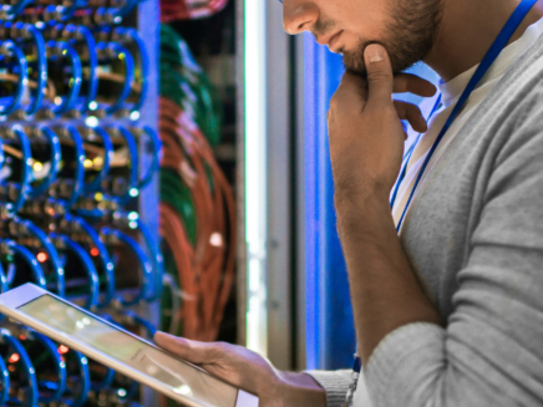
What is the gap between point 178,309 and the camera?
2411 millimetres

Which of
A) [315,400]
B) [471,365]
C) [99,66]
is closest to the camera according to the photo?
[471,365]

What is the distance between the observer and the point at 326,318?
86.8 inches

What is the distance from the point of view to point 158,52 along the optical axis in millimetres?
2371

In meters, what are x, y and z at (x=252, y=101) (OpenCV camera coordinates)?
(-0.04, -0.23, 2.13)

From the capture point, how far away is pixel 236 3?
7.04 feet

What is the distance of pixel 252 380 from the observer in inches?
51.5

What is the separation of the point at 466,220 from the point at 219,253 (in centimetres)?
145

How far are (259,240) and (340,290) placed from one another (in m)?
0.23

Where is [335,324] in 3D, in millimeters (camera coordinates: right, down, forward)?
(145, 276, 2231)

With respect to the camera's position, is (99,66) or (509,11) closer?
(509,11)

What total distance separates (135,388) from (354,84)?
123cm

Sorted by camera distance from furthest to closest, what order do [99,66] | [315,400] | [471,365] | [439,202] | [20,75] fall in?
[99,66] → [20,75] → [315,400] → [439,202] → [471,365]

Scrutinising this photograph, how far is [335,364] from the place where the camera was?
7.32 ft

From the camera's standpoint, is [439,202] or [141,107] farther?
[141,107]

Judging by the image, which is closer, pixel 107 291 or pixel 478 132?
pixel 478 132

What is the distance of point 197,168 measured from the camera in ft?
7.85

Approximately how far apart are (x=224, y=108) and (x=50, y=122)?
1.54ft

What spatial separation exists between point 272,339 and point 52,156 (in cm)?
63

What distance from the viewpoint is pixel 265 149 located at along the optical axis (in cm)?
214

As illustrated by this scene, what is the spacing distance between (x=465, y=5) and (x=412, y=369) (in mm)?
449

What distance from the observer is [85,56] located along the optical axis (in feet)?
7.31

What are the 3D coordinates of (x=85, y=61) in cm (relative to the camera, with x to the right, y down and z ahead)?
(-44, -34, 226)
